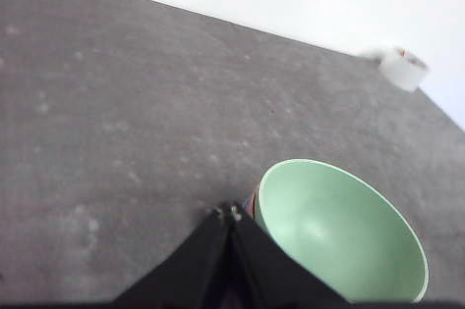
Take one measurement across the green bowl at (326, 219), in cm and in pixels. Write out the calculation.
Real size: about 15.4 cm
Edge pixels: (265, 173), (424, 292)
Apparent size = sqrt((424 - 265)^2 + (292 - 173)^2) = 199 px
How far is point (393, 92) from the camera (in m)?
1.043
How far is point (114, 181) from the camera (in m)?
0.440
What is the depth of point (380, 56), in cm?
112.8
